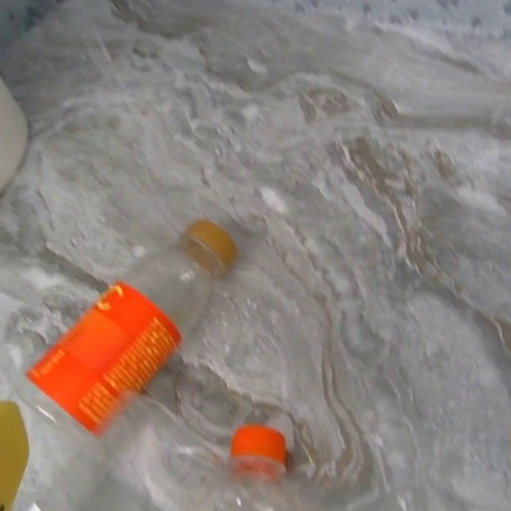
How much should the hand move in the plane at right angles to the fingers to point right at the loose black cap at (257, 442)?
I can't tell, because I don't see any loose black cap.
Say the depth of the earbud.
I don't see any earbud in this image.
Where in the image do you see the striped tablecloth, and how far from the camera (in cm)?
There isn't a striped tablecloth in this view.
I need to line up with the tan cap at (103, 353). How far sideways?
Left by 9.2 cm
